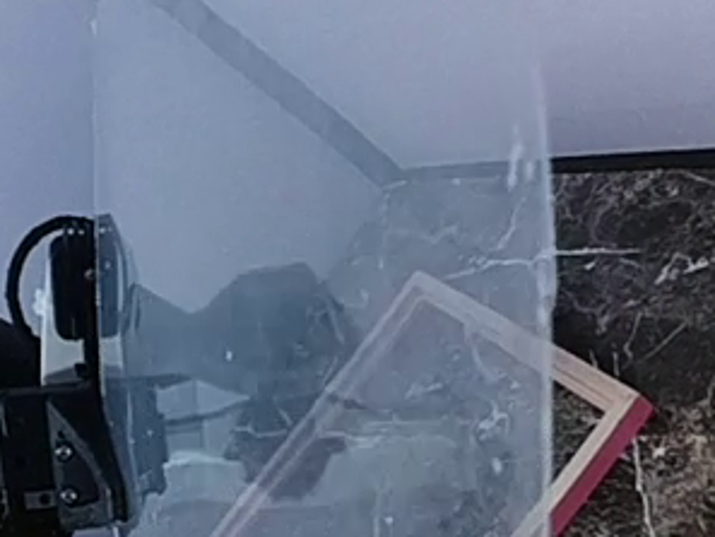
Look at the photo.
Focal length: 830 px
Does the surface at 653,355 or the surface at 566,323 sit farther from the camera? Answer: the surface at 566,323
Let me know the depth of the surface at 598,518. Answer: about 483mm
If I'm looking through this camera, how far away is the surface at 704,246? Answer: about 550mm
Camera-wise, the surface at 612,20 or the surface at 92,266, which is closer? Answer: the surface at 92,266
